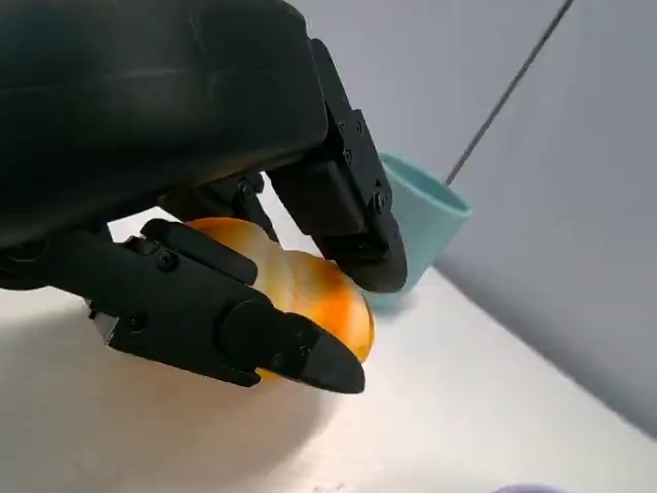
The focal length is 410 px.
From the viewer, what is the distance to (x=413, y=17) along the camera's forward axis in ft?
1.42

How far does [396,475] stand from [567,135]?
32.5 cm

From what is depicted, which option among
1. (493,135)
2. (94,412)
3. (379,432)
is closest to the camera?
(94,412)

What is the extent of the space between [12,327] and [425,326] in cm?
24.0

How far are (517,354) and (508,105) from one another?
235 mm

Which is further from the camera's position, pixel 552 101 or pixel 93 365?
pixel 552 101

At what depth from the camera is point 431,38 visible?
42.6 cm

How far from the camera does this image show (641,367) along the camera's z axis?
1.129 ft

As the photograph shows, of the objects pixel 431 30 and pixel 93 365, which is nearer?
pixel 93 365

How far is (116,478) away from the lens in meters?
0.13

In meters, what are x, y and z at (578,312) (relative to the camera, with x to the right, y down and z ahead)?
(0.221, 0.059, 0.363)

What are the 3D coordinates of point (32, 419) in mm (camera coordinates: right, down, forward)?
(-98, 56, 130)

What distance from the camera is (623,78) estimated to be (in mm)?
330

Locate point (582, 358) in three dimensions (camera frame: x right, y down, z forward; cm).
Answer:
(22.7, 10.2, 36.6)

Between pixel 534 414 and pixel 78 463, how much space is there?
0.26m

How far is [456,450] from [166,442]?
0.475ft

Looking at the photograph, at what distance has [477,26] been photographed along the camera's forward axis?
0.40 meters

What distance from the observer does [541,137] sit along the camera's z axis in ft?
1.22

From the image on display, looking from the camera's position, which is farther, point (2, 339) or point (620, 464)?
point (620, 464)

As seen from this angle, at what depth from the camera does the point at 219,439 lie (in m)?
0.15

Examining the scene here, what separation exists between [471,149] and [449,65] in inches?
3.63

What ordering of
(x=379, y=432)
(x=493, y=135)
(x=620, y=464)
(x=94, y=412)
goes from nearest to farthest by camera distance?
(x=94, y=412) < (x=379, y=432) < (x=620, y=464) < (x=493, y=135)

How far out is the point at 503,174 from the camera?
1.298ft
